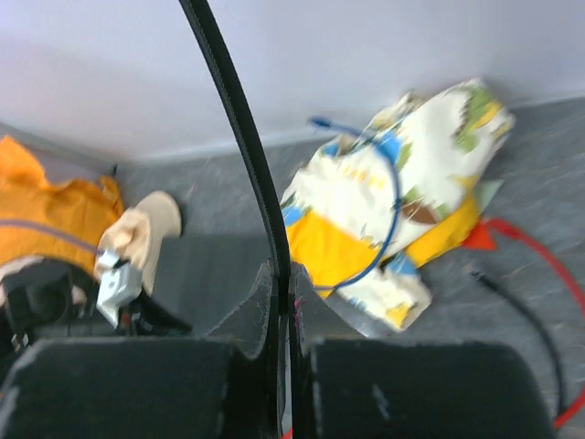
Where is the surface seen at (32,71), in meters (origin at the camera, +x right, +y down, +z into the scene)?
(-0.427, -0.245, 0.584)

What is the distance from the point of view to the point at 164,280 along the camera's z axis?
27.50 inches

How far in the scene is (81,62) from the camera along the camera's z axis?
53.7 centimetres

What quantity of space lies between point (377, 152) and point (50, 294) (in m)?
0.465

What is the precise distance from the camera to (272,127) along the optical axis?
65.8 cm

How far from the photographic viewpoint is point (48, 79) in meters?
0.600

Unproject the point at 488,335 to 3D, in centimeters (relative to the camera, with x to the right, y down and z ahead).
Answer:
(23.4, 13.6, 42.0)

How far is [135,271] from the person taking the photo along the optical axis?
466 millimetres

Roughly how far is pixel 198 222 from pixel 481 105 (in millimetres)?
552

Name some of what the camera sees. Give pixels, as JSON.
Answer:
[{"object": "black cable", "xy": [234, 111]}]

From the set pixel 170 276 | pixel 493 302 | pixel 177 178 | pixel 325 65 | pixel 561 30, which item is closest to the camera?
pixel 561 30

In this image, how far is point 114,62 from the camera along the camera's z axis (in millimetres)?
525

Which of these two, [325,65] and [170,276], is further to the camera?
[170,276]

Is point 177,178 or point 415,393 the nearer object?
point 415,393

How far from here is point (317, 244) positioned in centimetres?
51.6

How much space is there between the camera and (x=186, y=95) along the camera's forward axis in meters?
0.591

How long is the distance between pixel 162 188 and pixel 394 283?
614 mm

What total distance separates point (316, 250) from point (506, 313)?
0.247m
